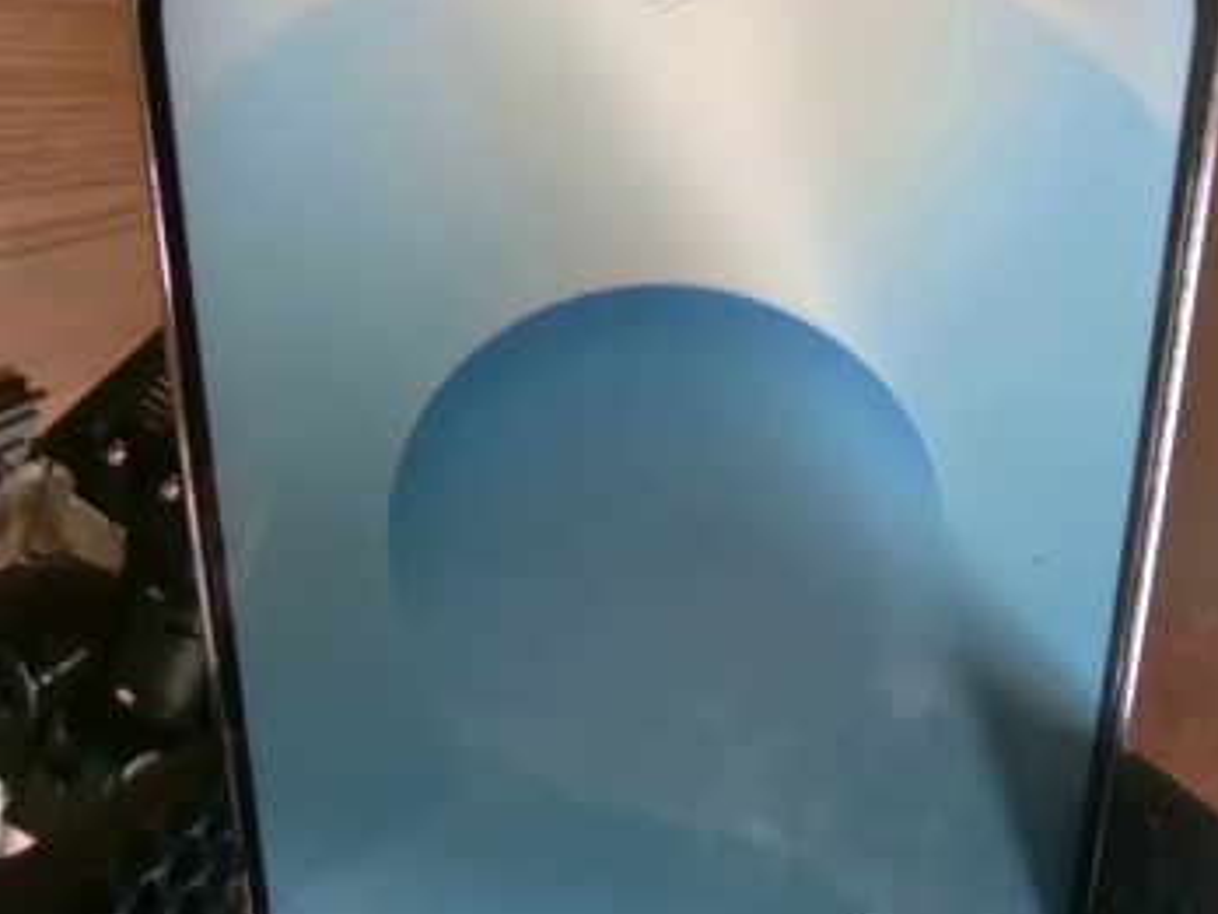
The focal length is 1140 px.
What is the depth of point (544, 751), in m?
0.089
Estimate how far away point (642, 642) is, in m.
0.086
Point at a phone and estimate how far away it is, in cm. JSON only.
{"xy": [680, 173], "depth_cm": 7.5}
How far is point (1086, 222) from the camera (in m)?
0.076
